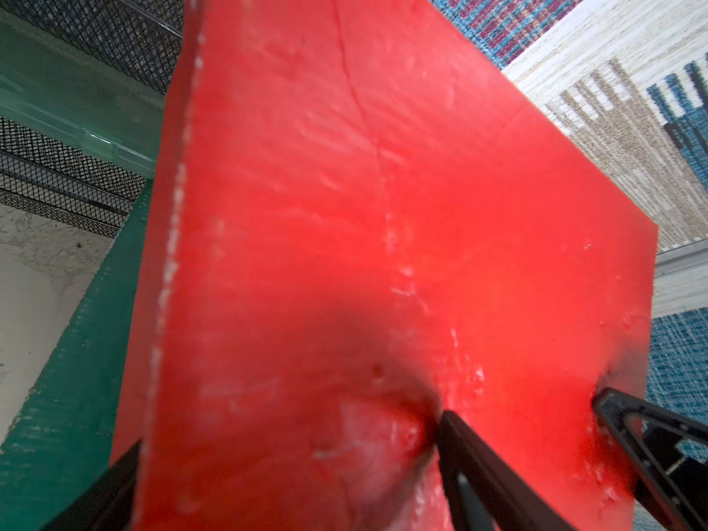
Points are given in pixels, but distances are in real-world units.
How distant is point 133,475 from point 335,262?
2.48 inches

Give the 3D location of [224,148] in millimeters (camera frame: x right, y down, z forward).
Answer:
(-27, -23, 58)

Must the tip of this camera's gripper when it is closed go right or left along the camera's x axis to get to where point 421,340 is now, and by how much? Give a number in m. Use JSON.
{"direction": "right", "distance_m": 0.032}

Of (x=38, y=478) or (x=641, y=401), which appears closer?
(x=38, y=478)

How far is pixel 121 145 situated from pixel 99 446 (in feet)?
0.609

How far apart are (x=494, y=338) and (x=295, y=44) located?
11.4 centimetres

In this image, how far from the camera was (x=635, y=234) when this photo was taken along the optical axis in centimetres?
22.4

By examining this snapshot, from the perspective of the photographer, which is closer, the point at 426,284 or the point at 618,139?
the point at 426,284

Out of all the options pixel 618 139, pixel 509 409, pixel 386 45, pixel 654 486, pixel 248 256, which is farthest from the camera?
pixel 618 139

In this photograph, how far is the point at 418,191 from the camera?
0.314 ft

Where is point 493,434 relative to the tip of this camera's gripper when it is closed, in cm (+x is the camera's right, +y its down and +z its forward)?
(6.3, 1.1, 2.4)

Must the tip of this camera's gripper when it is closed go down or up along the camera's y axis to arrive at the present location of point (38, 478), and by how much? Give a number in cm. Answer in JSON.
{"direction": "down", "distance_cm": 5.8}

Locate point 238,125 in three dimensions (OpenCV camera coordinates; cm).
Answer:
(-2.5, -2.8, 6.0)

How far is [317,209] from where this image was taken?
0.236 ft

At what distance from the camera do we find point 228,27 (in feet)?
0.192

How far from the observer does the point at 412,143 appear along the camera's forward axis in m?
0.094

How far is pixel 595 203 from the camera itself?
186 mm

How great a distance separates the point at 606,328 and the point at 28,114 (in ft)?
1.245

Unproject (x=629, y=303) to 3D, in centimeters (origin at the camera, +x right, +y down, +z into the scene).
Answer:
(17.7, 2.3, 21.9)

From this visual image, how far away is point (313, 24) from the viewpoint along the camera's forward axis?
0.234ft

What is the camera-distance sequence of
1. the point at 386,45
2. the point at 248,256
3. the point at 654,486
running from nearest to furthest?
the point at 248,256
the point at 386,45
the point at 654,486

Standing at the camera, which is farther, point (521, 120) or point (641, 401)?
point (641, 401)

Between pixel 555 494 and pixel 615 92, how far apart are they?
1.270 ft

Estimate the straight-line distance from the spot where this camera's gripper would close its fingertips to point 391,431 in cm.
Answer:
2.4

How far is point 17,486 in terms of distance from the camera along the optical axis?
0.134 m

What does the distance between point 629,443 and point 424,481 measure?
15.8 cm

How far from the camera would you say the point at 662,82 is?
0.346 m
